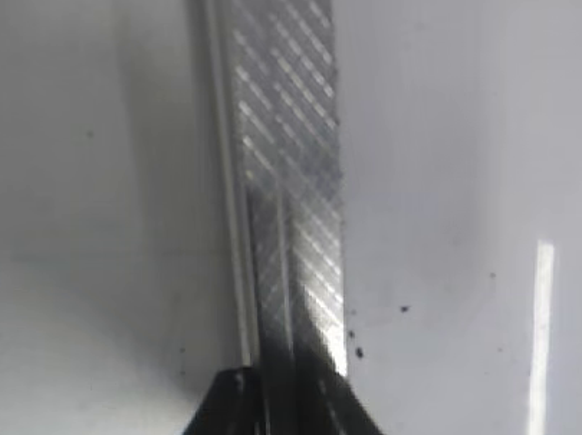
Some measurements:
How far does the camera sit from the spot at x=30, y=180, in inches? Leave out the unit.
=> 4.0
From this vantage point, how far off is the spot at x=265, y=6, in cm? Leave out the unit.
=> 9.8
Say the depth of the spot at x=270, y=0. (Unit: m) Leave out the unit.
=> 0.098
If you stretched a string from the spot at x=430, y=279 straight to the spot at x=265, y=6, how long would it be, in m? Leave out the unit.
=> 0.054
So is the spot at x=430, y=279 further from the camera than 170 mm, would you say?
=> Nope
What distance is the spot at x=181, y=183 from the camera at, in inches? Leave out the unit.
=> 4.2
